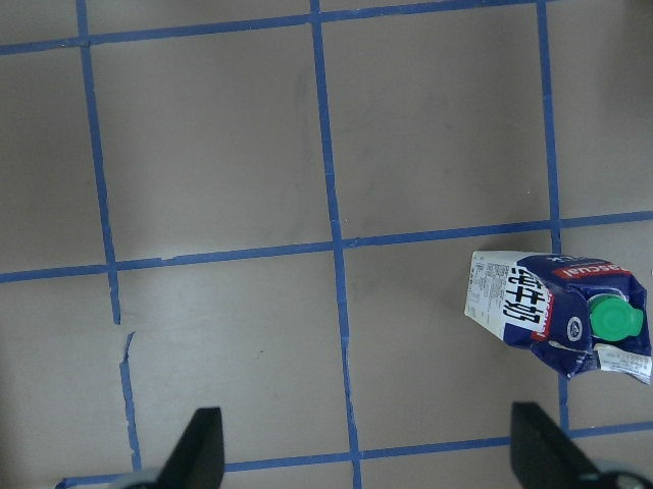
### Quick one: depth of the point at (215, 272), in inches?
Approx. 20.2 in

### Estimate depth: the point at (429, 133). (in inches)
Approx. 19.8 in

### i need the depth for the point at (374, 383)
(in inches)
Approx. 20.7 in

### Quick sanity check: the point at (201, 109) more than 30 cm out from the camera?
Yes

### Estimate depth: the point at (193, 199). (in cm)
Approx. 50.5 cm

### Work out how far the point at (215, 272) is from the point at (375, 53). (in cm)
Approx. 28.7 cm

